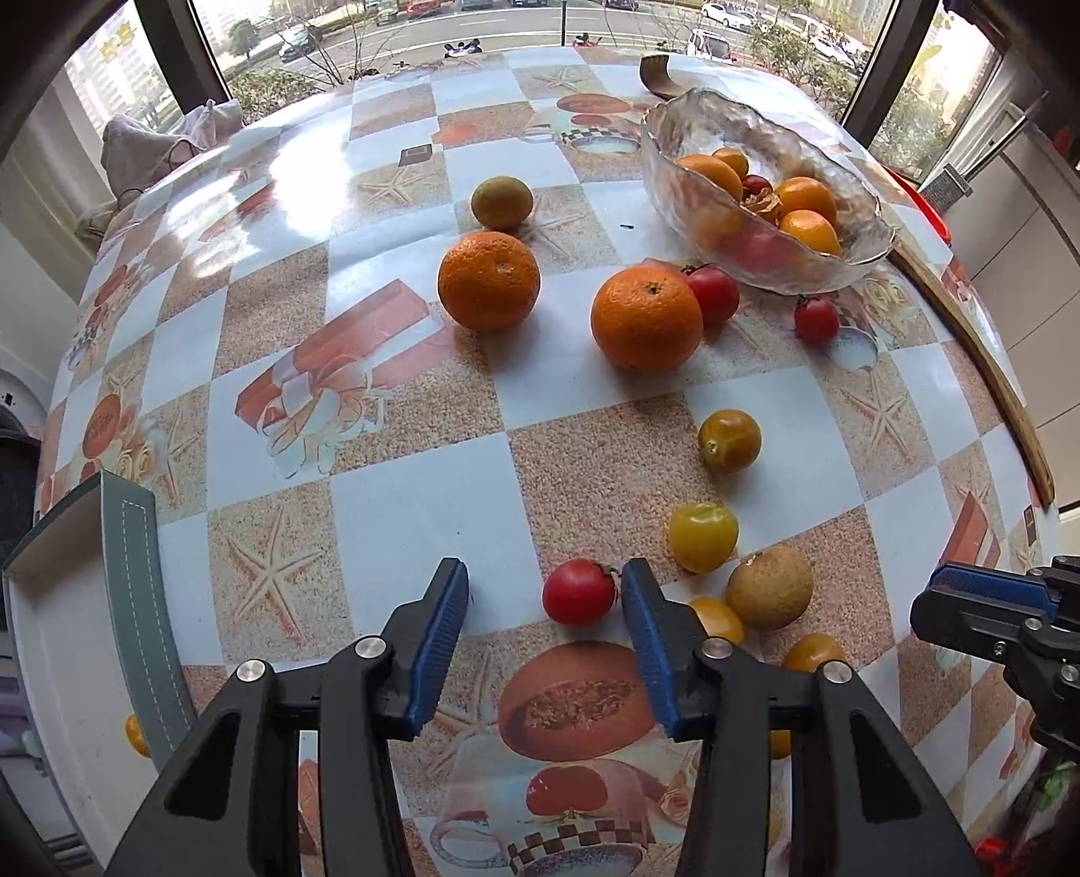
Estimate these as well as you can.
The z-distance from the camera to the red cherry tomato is 11.0 centimetres.
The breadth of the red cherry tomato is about 2.1 centimetres.
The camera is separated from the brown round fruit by 10.4 centimetres.
